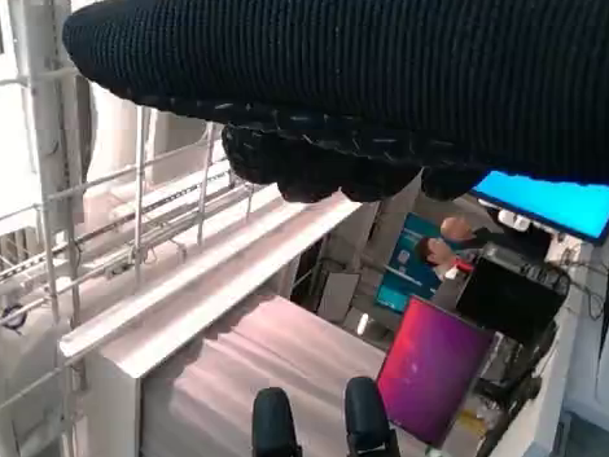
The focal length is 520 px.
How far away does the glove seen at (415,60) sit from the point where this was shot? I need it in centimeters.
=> 6.4cm.
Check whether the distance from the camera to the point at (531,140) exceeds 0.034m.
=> Yep.
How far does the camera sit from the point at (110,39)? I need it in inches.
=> 3.3in.
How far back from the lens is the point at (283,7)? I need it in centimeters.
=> 6.9cm.
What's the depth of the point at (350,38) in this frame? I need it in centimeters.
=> 6.6cm.
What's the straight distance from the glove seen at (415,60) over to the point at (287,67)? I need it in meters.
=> 0.018m.
